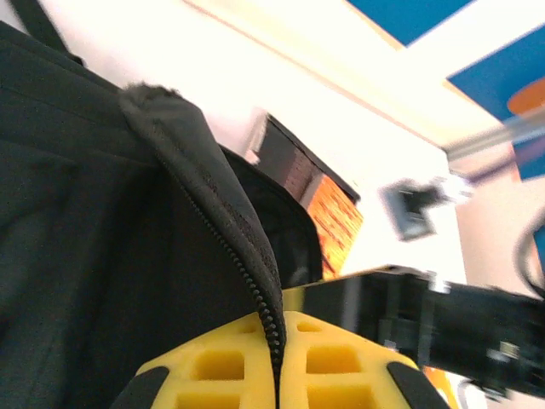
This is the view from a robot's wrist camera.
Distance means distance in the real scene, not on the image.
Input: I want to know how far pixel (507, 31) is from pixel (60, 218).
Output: 670mm
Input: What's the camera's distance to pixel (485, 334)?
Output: 185mm
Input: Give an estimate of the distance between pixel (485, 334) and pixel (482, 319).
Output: 8mm
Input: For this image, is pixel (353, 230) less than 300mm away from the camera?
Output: nope
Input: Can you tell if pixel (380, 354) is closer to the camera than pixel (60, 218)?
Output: yep
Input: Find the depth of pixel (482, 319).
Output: 189mm
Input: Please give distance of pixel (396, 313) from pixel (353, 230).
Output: 332mm
